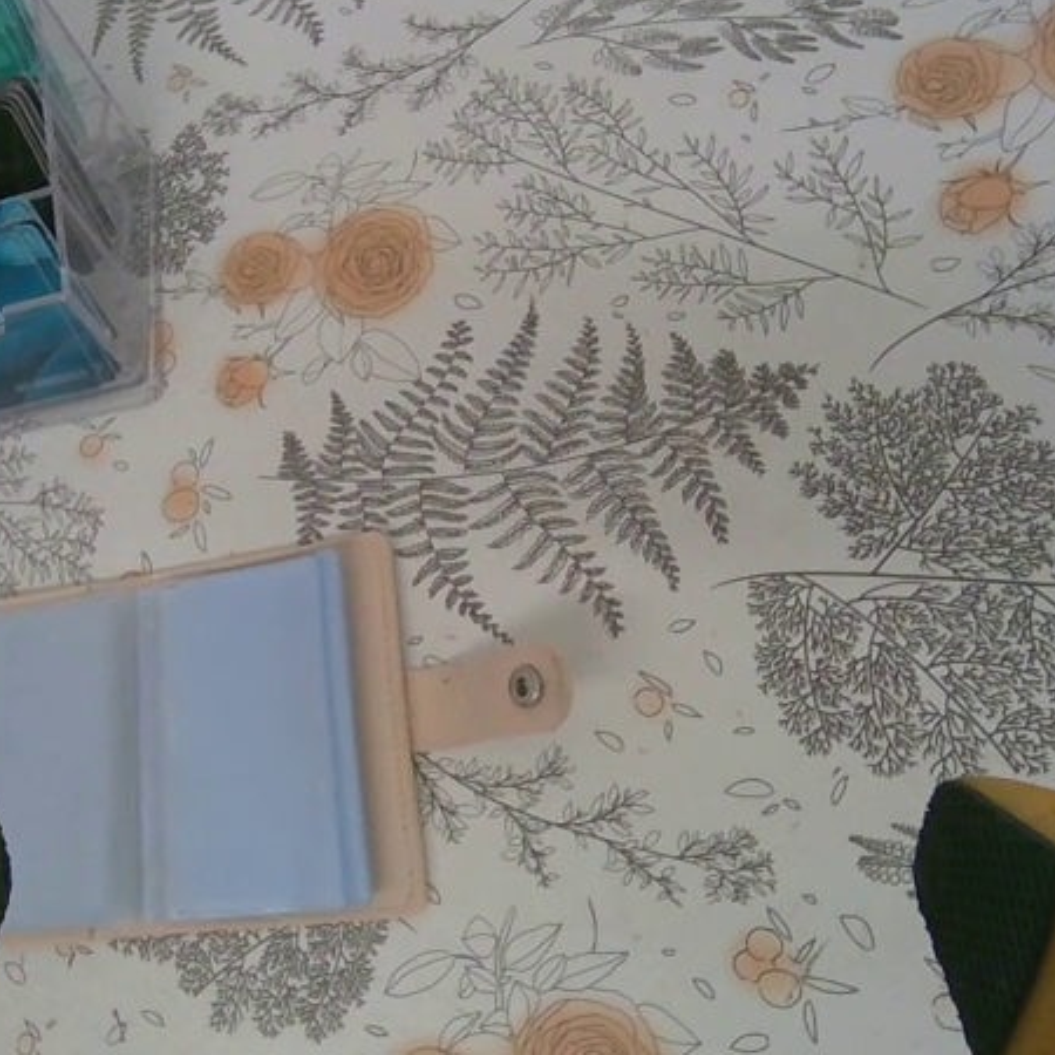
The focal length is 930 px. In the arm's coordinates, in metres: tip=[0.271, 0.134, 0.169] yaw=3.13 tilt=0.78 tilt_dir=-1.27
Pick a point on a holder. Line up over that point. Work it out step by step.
Holder: pixel (162, 739)
Going straight down, the gripper lands at: (641, 780)
Gap right in the image ≈ -0.136 m
Gap up in the image ≈ 0.010 m
Image right, in the arm's axes = (cos(yaw), sin(yaw)) = (cos(3.13), sin(3.13)) = (-1.000, 0.012)
Image up, in the arm's axes = (-sin(yaw), cos(yaw)) = (-0.012, -1.000)
Move = gap right × image right + gap up × image up = -0.136 × (-1.000, 0.012) + 0.010 × (-0.012, -1.000) = (0.136, -0.012) m
Goal = tip + move = (0.271, 0.134) + (0.136, -0.012) = (0.407, 0.122) m
Length of the move = √(0.136² + (-0.012)²) = 0.137 m
Lined up to begin with (within 0.02 m)? 0.137 ≥ 0.02, so no
